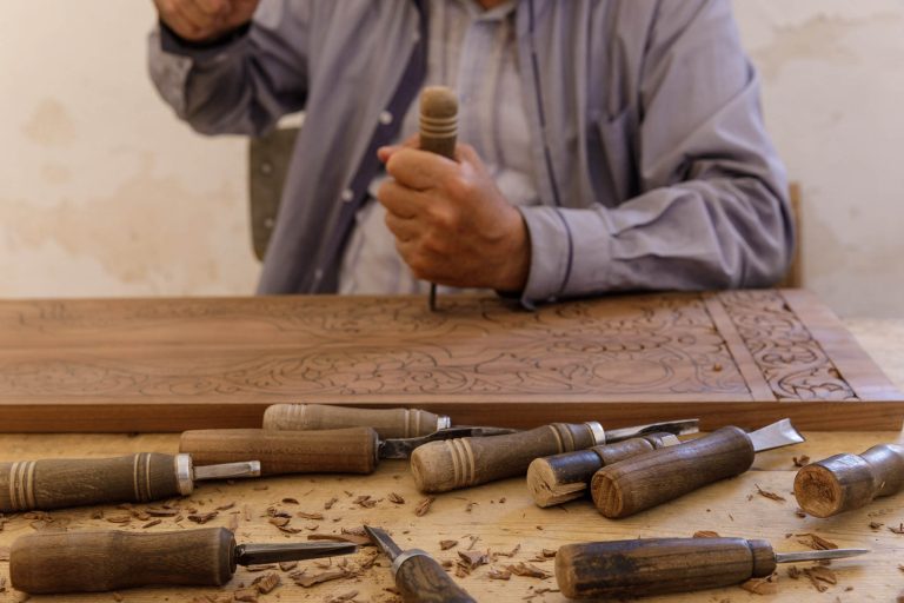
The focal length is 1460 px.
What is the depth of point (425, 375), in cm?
108.4
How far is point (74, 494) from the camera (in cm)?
92.1
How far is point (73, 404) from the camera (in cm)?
104.3
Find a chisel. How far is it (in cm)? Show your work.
Location: (144, 558)
Edges: (10, 565), (356, 549)
Size in the image = sqrt((356 - 10)^2 + (565 - 549)^2) = 346 px
Physical size ≈ 20.0 cm
Distance = focal length * physical size / size in the image = 1460 * 20.0 / 346 = 84.4 cm
